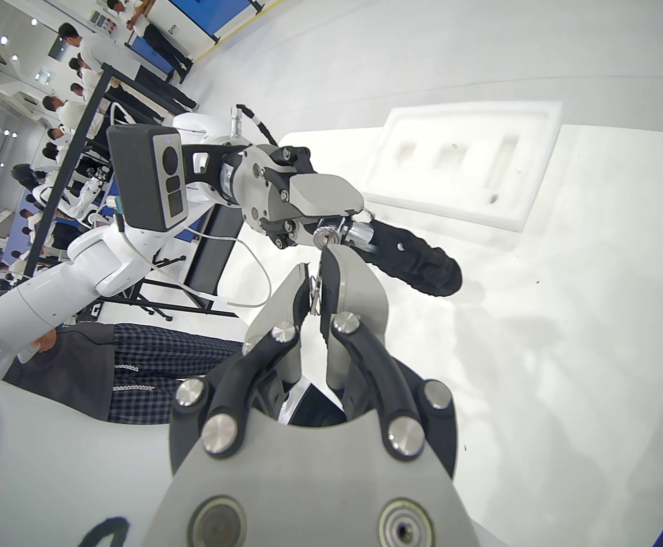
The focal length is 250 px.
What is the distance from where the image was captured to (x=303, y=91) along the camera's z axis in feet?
6.433

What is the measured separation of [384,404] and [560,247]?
17.20 inches

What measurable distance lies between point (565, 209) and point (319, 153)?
1.870ft

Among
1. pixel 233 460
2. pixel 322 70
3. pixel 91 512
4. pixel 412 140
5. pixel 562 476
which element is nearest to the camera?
pixel 233 460

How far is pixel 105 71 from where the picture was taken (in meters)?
0.768

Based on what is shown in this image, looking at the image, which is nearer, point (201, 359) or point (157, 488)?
point (157, 488)

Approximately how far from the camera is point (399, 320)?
18.06 inches

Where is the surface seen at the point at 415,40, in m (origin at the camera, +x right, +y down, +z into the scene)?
(0.562, -1.338, 1.391)

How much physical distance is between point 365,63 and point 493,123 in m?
1.633

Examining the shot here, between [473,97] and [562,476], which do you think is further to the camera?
[473,97]

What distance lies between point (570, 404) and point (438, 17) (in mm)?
1962

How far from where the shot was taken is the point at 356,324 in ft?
0.277

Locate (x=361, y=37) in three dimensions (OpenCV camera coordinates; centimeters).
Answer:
(28.7, -164.8, 170.5)

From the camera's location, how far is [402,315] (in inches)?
18.01

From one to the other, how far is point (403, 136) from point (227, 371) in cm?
56.3

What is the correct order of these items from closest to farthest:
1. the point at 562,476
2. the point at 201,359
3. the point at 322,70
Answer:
the point at 562,476
the point at 201,359
the point at 322,70

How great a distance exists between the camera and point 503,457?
1.040ft

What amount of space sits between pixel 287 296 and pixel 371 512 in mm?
74

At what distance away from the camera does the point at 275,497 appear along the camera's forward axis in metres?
0.051

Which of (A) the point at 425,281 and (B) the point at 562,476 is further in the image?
(B) the point at 562,476

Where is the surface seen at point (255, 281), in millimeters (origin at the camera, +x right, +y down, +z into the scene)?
(-197, 48, 735)

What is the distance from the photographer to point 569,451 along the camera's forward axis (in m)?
0.277

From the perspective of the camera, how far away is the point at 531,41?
0.982m
